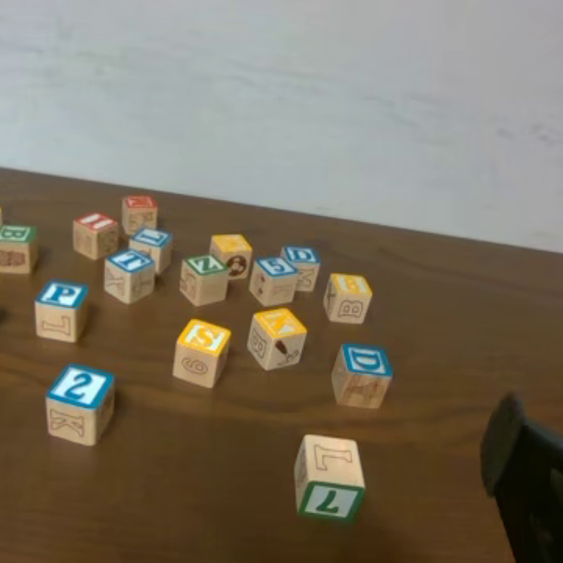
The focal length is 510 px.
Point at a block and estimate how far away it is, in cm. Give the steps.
Location: (83, 390)
Endpoints: (71, 439), (89, 368)
Span in the image = √((89 − 71)² + (439 − 368)²) = 73 px
Physical span ≈ 4.1 cm
Distance = focal length × physical span ÷ span in the image = 510 × 4.1 ÷ 73 = 28.6 cm
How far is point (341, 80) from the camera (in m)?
0.542
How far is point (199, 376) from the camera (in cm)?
34.0
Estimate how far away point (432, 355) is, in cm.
41.1
